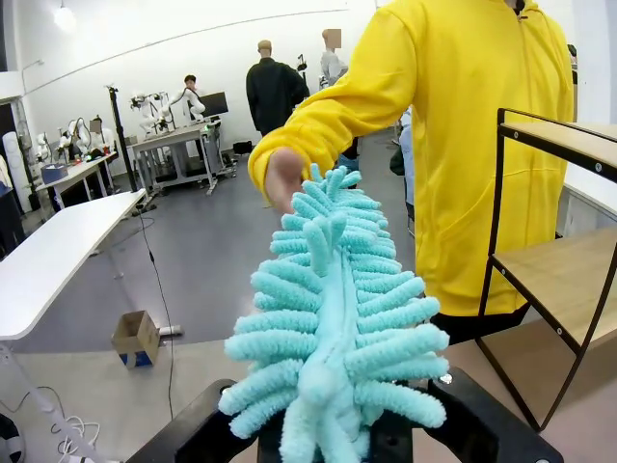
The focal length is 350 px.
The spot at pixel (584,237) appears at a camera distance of 433 mm.
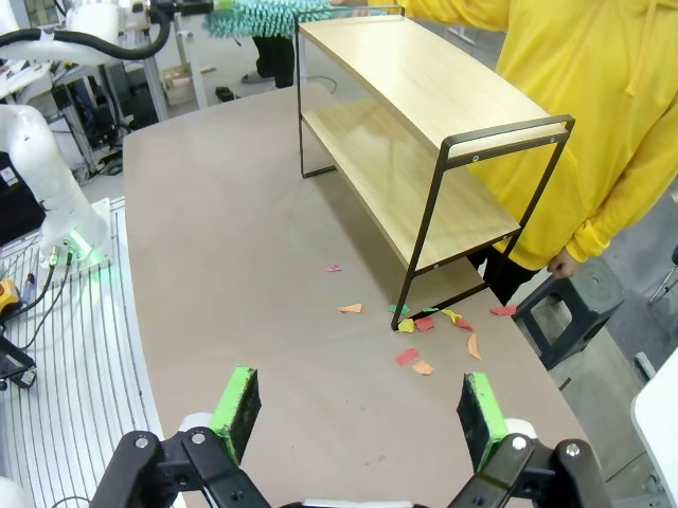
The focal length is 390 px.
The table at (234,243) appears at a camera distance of 729 mm.
